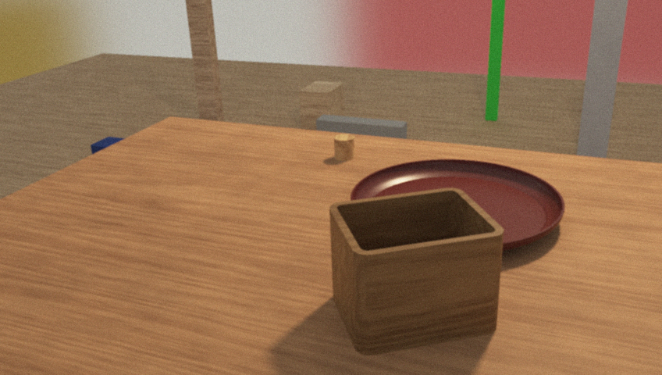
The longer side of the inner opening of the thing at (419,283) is 0.105 m.
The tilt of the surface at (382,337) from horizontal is 90 degrees.
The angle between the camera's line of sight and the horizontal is 23 degrees.
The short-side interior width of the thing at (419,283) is 0.081 m.
